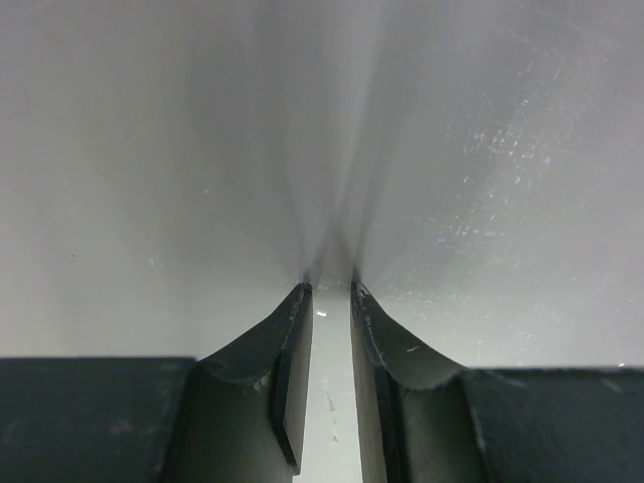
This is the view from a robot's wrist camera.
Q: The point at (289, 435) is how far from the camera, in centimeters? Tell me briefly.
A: The point at (289, 435) is at a depth of 7.4 centimeters.
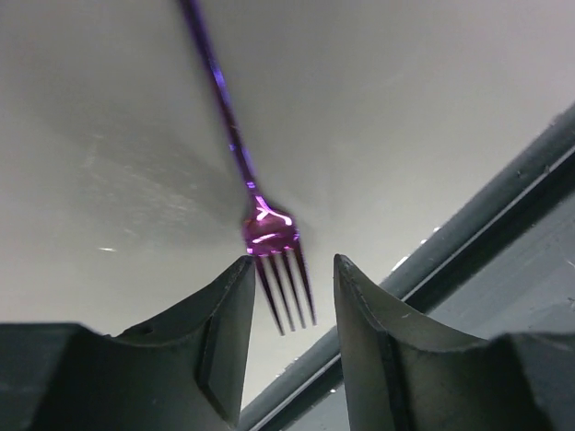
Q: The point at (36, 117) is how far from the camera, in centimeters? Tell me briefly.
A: The point at (36, 117) is at a depth of 12.1 centimeters.
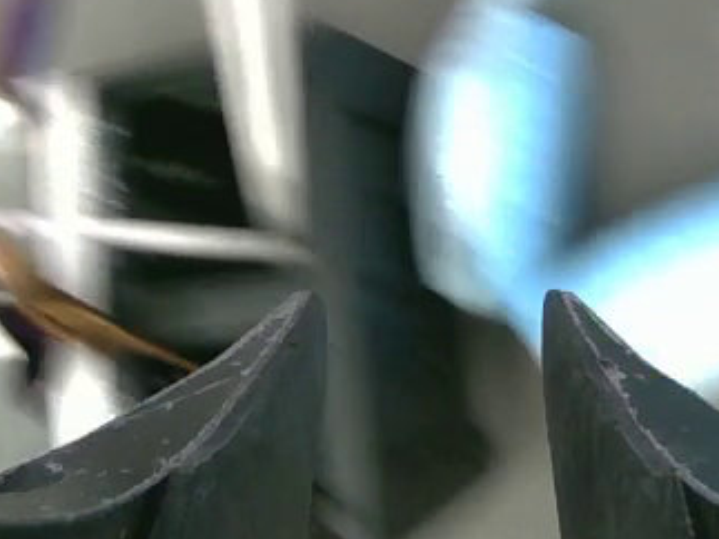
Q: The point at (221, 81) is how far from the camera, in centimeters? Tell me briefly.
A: The point at (221, 81) is at a depth of 33.0 centimeters.
